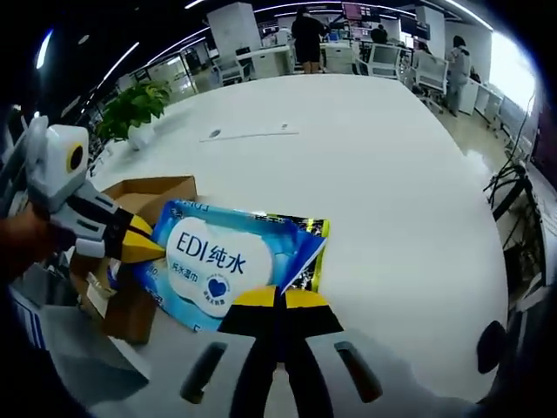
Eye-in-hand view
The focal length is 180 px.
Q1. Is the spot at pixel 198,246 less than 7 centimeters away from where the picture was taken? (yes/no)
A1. no

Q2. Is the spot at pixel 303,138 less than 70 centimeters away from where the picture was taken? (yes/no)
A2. yes

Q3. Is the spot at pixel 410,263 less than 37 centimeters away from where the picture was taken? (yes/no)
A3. yes

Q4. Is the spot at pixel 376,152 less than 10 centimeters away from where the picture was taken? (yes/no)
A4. no

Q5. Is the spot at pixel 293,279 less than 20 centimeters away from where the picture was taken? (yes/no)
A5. yes

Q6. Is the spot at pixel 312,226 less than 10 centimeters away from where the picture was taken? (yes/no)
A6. no

